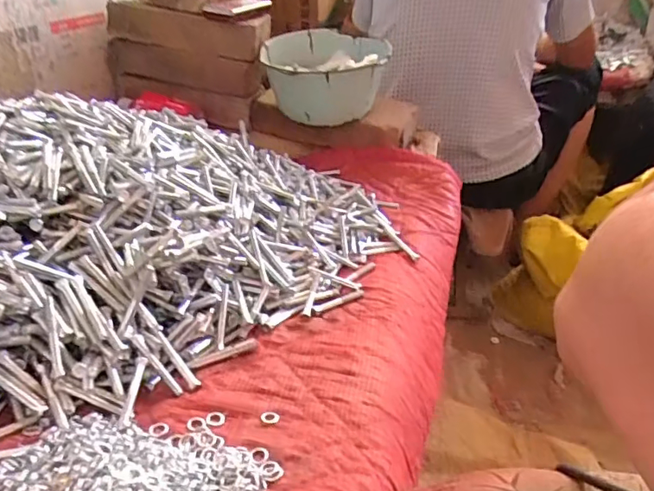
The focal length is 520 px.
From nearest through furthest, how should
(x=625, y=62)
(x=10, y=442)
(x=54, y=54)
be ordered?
(x=10, y=442)
(x=54, y=54)
(x=625, y=62)

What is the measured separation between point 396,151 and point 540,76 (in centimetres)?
56.0

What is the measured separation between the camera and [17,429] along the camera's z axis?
13.68 inches

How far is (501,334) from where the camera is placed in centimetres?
114.2

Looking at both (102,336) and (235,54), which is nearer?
(102,336)

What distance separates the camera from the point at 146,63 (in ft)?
2.667

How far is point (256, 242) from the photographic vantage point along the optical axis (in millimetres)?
504

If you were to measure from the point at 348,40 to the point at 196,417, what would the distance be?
0.643 m

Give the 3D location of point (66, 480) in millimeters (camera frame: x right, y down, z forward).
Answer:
(-149, 134, 298)

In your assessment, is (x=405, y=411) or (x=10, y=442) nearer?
(x=10, y=442)

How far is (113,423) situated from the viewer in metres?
0.354

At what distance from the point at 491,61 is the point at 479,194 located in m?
0.413

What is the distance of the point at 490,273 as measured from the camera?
132.7 centimetres

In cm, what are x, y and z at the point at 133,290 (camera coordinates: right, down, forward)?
(-15.2, 3.5, 41.0)

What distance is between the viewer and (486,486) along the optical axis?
0.284 meters

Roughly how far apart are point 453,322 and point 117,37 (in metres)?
0.843

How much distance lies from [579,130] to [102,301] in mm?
1206

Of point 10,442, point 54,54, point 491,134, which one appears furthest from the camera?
point 491,134

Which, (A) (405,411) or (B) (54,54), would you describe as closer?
(A) (405,411)

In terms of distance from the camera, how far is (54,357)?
0.370 metres

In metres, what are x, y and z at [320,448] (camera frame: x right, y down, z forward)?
(-0.004, 0.132, 0.341)

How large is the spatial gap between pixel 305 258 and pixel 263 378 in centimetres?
16.7

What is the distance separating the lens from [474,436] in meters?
0.819
